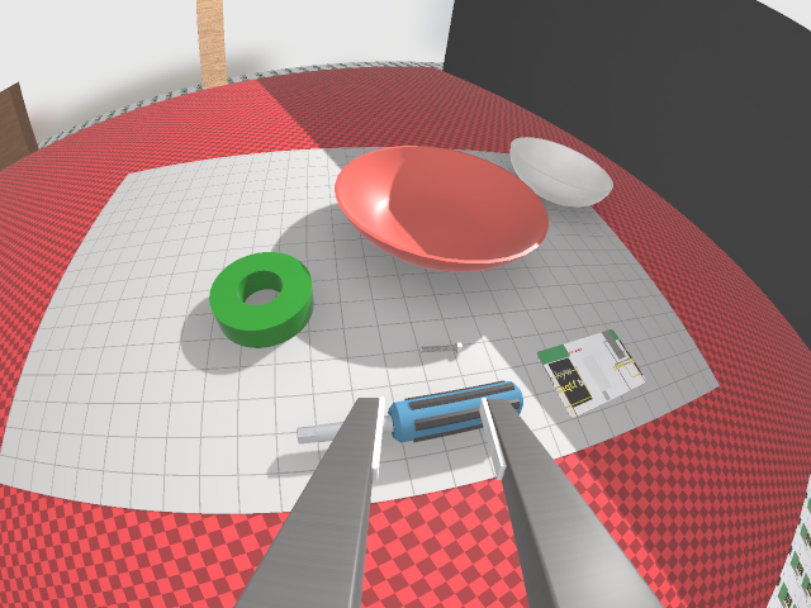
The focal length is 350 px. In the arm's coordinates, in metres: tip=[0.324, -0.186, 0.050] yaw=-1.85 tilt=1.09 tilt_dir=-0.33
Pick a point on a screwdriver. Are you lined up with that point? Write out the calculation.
Screwdriver: at (430, 414)
Spot straight below the gripper: (404, 467)
Offset right in the picture: about 0.010 m
Offset up in the picture: about 0.023 m
Picture right, in the arm's axes = (cos(yaw), sin(yaw)) = (cos(-1.85), sin(-1.85)) = (-0.276, -0.961)
Picture up, in the arm's axes = (-sin(yaw), cos(yaw)) = (0.961, -0.276)
Move = offset right * picture right + offset up * picture up = 0.010 * (-0.276, -0.961) + 0.023 * (0.961, -0.276) = (0.019, -0.016) m
Target = tip + move = (0.324, -0.186) + (0.019, -0.016) = (0.343, -0.202) m
Length of the move = sqrt(0.019^2 + (-0.016)^2) = 0.025 m
Lined up (within 0.02 m)? 0.025 >= 0.02, so no
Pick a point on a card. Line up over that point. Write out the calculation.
Card: at (591, 371)
Spot straight below the gripper: (404, 467)
Offset right in the picture: about 0.135 m
Offset up in the picture: about 0.067 m
Picture right, in the arm's axes = (cos(yaw), sin(yaw)) = (cos(-1.85), sin(-1.85)) = (-0.276, -0.961)
Picture up, in the arm's axes = (-sin(yaw), cos(yaw)) = (0.961, -0.276)
Move = offset right * picture right + offset up * picture up = 0.135 * (-0.276, -0.961) + 0.067 * (0.961, -0.276) = (0.027, -0.148) m
Target = tip + move = (0.324, -0.186) + (0.027, -0.148) = (0.351, -0.334) m
Length of the move = sqrt(0.027^2 + (-0.148)^2) = 0.150 m
Lined up before moving (within 0.02 m)? 0.150 >= 0.02, so no
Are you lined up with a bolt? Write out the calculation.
Bolt: at (450, 347)
Spot straight below the gripper: (404, 467)
Offset right in the picture: about 0.028 m
Offset up in the picture: about 0.078 m
Picture right, in the arm's axes = (cos(yaw), sin(yaw)) = (cos(-1.85), sin(-1.85)) = (-0.276, -0.961)
Picture up, in the arm's axes = (-sin(yaw), cos(yaw)) = (0.961, -0.276)
Move = offset right * picture right + offset up * picture up = 0.028 * (-0.276, -0.961) + 0.078 * (0.961, -0.276) = (0.067, -0.048) m
Target = tip + move = (0.324, -0.186) + (0.067, -0.048) = (0.391, -0.234) m
Length of the move = sqrt(0.067^2 + (-0.048)^2) = 0.082 m
Lined up (within 0.02 m)? 0.082 >= 0.02, so no
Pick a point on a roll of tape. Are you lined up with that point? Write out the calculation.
Roll of tape: at (269, 317)
Spot straight below the gripper: (404, 467)
Offset right in the picture: about -0.088 m
Offset up in the picture: about 0.079 m
Picture right, in the arm's axes = (cos(yaw), sin(yaw)) = (cos(-1.85), sin(-1.85)) = (-0.276, -0.961)
Picture up, in the arm's axes = (-sin(yaw), cos(yaw)) = (0.961, -0.276)
Move = offset right * picture right + offset up * picture up = -0.088 * (-0.276, -0.961) + 0.079 * (0.961, -0.276) = (0.100, 0.063) m
Target = tip + move = (0.324, -0.186) + (0.100, 0.063) = (0.424, -0.123) m
Length of the move = sqrt(0.100^2 + 0.063^2) = 0.118 m
Lined up (within 0.02 m)? 0.118 >= 0.02, so no
